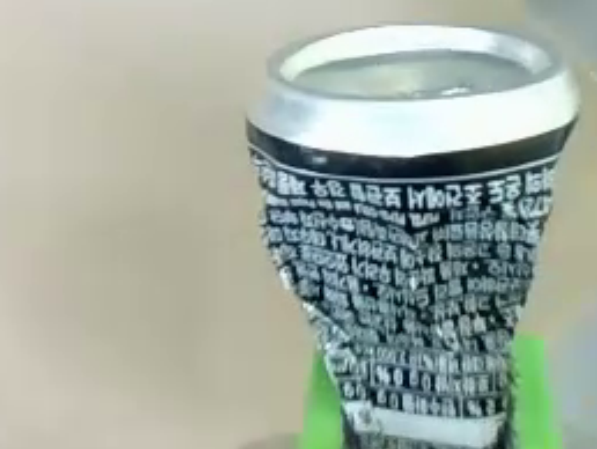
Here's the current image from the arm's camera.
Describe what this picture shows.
A crumpled black and silver can with rows of upside-down white printing is shown by a green gripper against a blurry beige background.

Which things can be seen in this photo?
A crushed can and green gripper parts are visible against a plain beige background.

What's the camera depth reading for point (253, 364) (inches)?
11.9 in.

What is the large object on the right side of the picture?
A crushed drink can

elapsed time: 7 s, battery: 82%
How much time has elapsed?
The elapsed time is 7 seconds.

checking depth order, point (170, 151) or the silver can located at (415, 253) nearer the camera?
The silver can located at (415, 253).

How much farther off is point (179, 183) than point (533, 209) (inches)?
6.6 in.

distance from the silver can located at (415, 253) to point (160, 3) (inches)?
6.6 in.

